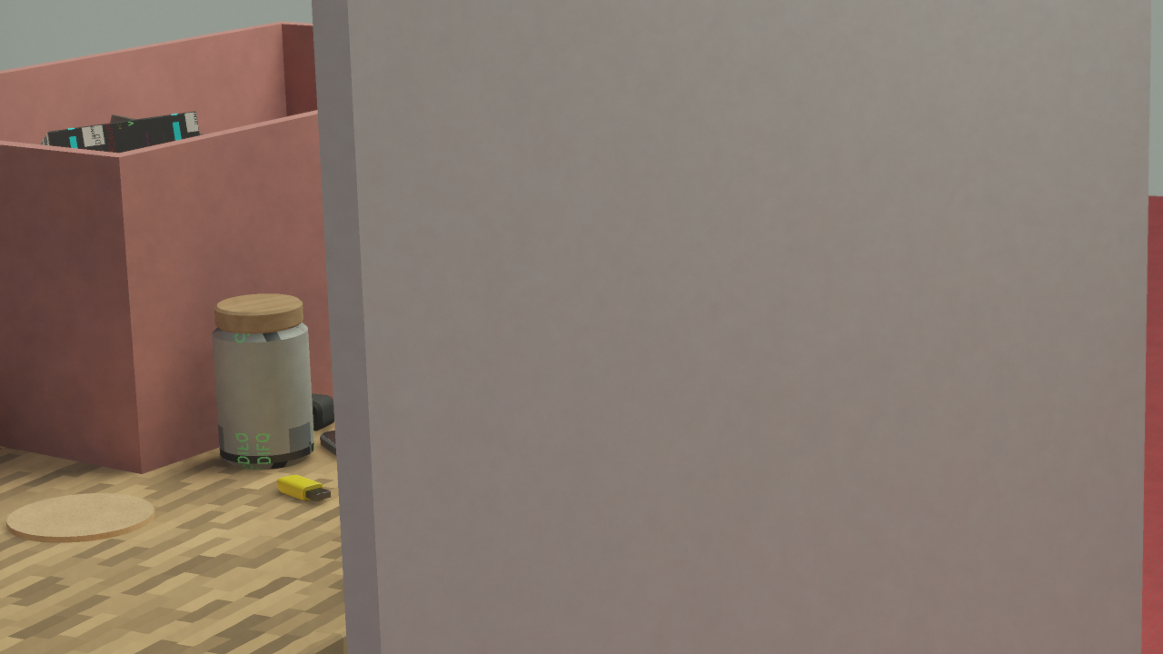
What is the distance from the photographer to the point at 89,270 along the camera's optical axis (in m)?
1.89

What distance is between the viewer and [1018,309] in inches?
84.43

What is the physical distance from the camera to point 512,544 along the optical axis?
146.4cm

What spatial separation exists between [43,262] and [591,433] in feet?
1.78

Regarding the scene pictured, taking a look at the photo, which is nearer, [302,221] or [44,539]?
[44,539]

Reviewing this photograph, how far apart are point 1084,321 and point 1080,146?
14.9 centimetres

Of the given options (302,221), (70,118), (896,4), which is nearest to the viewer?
(896,4)

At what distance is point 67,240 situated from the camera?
189.1 centimetres

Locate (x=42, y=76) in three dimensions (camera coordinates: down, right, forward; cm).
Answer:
(-20.8, -44.8, 230.0)

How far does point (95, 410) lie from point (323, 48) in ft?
2.23

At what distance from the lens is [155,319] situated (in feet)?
6.20

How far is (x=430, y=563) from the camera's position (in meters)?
1.39

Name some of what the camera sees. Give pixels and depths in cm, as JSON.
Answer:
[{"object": "coaster", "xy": [80, 518], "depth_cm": 178.7}, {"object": "jar", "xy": [263, 381], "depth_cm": 187.7}]

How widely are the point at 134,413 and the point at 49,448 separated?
0.10 metres

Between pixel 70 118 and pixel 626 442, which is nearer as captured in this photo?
pixel 626 442

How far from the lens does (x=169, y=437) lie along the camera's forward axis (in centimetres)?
191.4

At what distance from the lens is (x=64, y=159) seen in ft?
6.16

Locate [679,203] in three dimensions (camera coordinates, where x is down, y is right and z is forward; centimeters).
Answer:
(-7.1, 5.7, 160.6)
